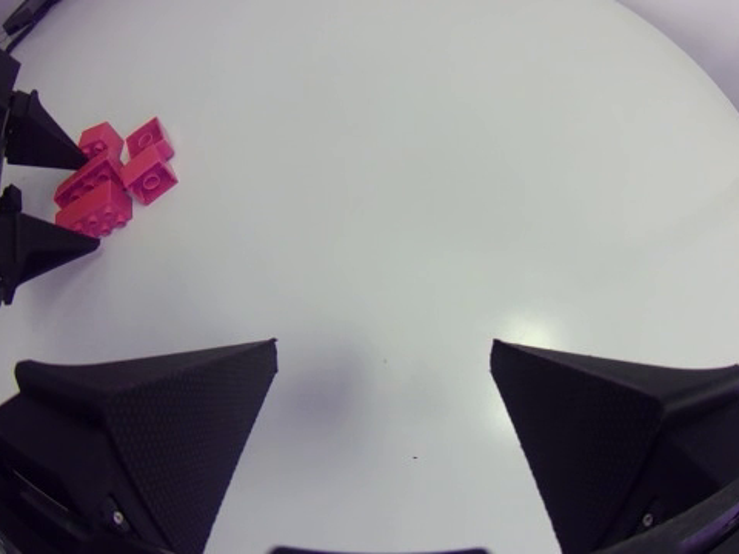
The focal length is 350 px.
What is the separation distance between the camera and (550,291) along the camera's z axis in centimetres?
20.3

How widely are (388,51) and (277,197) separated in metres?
0.165

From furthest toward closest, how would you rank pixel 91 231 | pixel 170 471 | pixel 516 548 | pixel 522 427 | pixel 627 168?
1. pixel 627 168
2. pixel 91 231
3. pixel 516 548
4. pixel 522 427
5. pixel 170 471

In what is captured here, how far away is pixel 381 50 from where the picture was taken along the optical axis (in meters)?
0.258

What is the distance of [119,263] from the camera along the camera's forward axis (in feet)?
0.676

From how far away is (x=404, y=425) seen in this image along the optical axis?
183 millimetres

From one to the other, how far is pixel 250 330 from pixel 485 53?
300mm

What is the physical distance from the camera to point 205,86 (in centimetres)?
24.7

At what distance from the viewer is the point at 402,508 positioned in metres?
0.170

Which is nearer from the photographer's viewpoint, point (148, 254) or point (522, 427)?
point (522, 427)

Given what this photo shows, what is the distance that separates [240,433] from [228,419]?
1.0 cm

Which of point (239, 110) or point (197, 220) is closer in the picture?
point (197, 220)

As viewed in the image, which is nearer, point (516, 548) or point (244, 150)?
point (516, 548)

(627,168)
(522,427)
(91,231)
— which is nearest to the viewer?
(522,427)

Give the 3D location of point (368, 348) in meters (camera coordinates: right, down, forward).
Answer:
(-0.001, 0.040, 0.194)

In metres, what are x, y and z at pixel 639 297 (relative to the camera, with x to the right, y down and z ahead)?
(0.197, 0.018, 0.202)

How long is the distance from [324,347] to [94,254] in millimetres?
194

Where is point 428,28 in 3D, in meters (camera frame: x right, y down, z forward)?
(0.053, -0.235, 0.269)

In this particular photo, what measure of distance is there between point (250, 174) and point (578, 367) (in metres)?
0.222

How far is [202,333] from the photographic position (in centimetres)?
19.6

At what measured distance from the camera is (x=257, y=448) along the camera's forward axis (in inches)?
7.03

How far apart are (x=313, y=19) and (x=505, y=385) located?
1.137 feet

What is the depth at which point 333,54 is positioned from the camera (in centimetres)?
25.6
